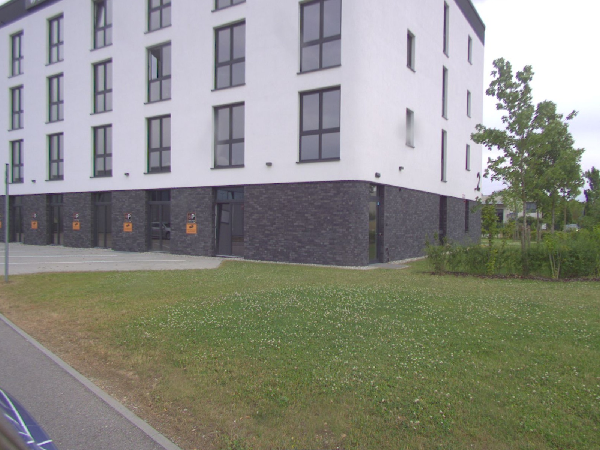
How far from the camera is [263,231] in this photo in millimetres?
14408

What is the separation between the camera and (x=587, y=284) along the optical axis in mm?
8317

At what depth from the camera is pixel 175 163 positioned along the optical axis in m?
16.7

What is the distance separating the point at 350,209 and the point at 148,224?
33.5ft

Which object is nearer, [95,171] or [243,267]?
[243,267]

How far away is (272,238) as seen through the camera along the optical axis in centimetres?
1421

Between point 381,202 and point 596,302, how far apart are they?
8.03m

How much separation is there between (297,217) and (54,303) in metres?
8.05

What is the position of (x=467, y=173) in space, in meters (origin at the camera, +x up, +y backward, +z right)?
(3.00, -22.15, 10.03)

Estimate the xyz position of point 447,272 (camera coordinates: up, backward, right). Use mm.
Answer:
(-1296, -10516, 4216)

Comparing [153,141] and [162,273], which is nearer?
[162,273]

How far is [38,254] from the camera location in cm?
1796

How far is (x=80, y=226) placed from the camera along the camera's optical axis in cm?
2010

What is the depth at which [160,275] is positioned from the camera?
35.4 ft

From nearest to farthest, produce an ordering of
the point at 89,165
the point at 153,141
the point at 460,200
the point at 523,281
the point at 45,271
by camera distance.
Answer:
the point at 523,281 < the point at 45,271 < the point at 153,141 < the point at 89,165 < the point at 460,200

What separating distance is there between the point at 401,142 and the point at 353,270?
19.8 ft

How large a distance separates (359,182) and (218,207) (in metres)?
6.39

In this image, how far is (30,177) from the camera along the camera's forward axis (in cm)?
2249

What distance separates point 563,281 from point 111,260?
15.0 meters

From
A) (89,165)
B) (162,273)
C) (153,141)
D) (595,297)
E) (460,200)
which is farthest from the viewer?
(460,200)

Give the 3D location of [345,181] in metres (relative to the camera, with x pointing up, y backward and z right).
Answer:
(1.44, -12.71, 1.57)

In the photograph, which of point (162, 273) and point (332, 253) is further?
point (332, 253)

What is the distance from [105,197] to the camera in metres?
19.7
